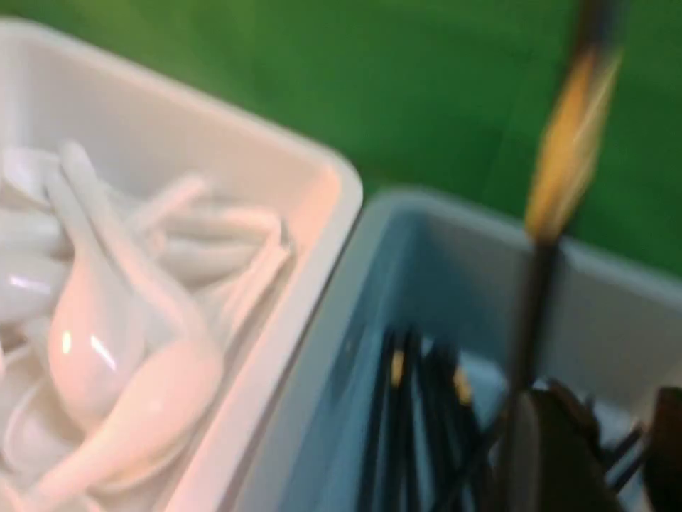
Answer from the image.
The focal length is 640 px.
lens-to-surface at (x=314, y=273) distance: 28.6 cm
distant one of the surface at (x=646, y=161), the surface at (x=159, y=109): The surface at (x=159, y=109)
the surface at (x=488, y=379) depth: 37.8 cm
